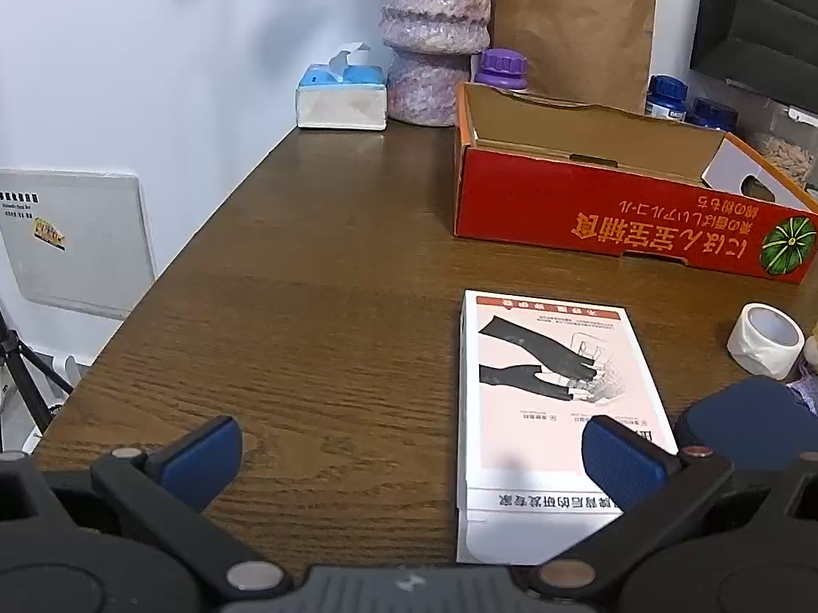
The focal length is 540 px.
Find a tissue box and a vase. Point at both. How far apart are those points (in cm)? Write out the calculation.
Tissue box: pixel (338, 93), depth ≈ 56.4 cm
Vase: pixel (437, 7), depth ≈ 52.7 cm
Offset across the image ≈ 14.3 cm
Depth offset = 56.4 - 52.7 = 3.7 cm
Total distance = √(offset across the image² + depth offset²) = √(14.3² + 3.7²) = 14.8 cm
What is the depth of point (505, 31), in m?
0.603
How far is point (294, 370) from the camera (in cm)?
26.7
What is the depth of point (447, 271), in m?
0.356
